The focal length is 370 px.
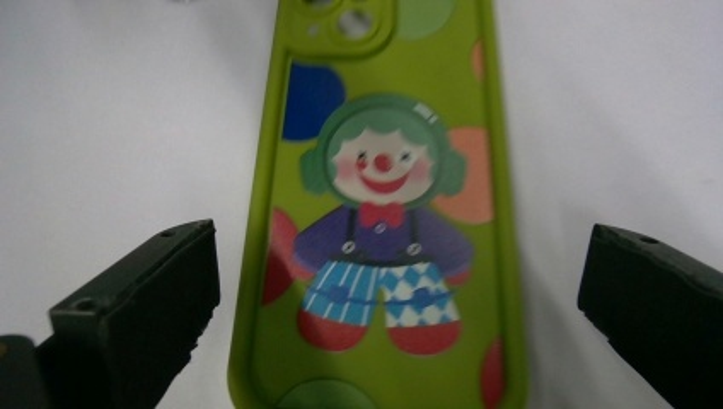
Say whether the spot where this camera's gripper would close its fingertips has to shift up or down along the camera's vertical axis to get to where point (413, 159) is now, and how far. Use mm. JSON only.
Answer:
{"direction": "up", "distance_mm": 20}

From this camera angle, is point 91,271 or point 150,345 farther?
point 91,271

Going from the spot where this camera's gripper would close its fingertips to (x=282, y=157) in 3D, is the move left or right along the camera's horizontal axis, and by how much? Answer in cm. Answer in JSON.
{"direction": "left", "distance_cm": 3.3}

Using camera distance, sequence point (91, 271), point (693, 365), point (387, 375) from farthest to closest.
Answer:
point (91, 271) → point (387, 375) → point (693, 365)

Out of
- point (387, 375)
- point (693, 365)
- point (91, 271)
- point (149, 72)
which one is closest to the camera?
point (693, 365)

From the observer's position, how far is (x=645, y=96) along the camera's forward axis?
12.6cm

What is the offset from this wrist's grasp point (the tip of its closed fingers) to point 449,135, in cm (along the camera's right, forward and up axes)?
(1.8, 0.0, 2.7)

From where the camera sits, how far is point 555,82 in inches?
5.06

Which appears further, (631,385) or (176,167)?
(176,167)

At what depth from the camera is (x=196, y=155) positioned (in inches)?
4.96

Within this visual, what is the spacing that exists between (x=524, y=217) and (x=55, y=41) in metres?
0.185

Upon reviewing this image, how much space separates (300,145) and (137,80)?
0.242 ft

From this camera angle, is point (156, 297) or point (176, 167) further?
point (176, 167)

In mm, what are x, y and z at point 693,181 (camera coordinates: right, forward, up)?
(104, 115, 7)

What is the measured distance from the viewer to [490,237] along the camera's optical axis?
103 millimetres

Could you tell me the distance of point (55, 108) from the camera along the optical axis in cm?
13.5

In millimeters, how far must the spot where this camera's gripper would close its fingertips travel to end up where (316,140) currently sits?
35

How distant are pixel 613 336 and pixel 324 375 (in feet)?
0.215

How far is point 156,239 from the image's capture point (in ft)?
0.255

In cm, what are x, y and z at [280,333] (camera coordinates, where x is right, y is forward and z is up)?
(-2.1, 9.8, -3.4)

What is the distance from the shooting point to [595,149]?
12.0 cm

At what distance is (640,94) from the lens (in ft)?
0.413

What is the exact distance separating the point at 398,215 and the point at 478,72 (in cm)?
5.5

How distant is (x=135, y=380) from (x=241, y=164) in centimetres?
7.7

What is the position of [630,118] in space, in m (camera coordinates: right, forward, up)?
(0.090, 0.123, 0.029)

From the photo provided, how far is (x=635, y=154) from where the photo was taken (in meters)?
0.119

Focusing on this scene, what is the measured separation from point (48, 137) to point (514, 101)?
0.539 feet
